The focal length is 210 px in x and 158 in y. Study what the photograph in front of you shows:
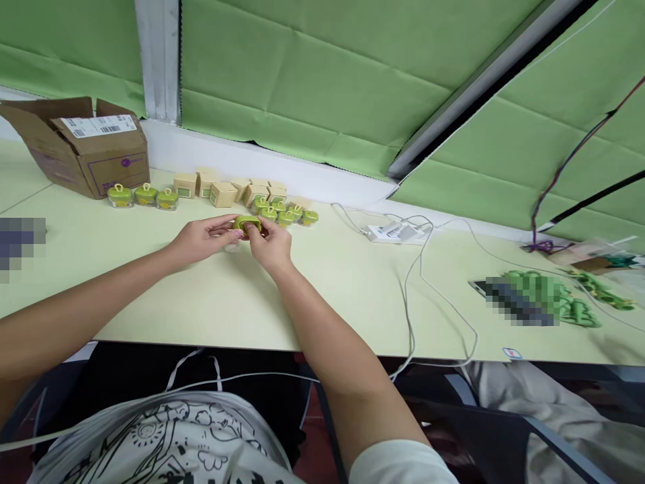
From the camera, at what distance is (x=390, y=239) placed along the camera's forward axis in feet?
2.33

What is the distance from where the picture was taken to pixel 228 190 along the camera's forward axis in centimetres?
47.6

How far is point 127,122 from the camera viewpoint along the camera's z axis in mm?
331

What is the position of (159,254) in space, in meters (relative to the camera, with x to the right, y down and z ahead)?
(-0.227, 0.024, 0.249)

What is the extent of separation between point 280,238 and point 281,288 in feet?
0.34

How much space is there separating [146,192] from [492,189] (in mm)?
1033

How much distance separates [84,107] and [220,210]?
0.39m

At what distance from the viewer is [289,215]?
0.54 metres

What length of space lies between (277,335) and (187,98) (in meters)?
0.76

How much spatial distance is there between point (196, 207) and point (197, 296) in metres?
0.30

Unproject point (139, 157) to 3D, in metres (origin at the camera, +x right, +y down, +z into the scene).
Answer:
(-0.402, -0.257, 0.384)

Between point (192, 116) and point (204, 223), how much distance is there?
0.49 m

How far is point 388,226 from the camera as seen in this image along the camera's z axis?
700 millimetres

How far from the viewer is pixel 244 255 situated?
41.1 cm

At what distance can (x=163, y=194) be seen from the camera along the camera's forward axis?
0.40 meters

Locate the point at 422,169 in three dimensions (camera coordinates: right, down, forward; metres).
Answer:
(0.271, -0.277, 0.747)

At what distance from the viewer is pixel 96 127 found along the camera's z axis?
0.29m

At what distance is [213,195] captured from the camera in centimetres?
50.8
